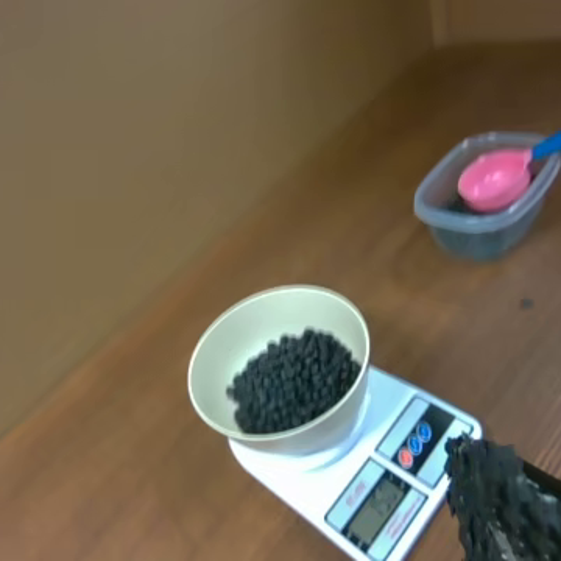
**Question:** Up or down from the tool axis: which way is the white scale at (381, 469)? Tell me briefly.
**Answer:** The gripper should go down.

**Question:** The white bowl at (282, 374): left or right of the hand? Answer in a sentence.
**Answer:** Relative to my fingers, the white bowl at (282, 374) is on my right.

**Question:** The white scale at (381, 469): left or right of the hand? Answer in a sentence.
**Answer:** Relative to my fingers, the white scale at (381, 469) is on my right.

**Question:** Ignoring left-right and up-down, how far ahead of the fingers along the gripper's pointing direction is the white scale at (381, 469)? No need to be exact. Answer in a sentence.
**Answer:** In the pointing direction, the distance still to close between the jaws and the white scale at (381, 469) is 24 cm.

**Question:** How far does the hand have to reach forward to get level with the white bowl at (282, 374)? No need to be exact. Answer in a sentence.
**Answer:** The approach depth from the fingertips to the white bowl at (282, 374) is about 32 cm.

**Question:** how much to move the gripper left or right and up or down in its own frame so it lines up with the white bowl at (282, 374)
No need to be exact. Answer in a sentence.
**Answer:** It's 5 cm to the right and 21 cm down in the gripper's frame.

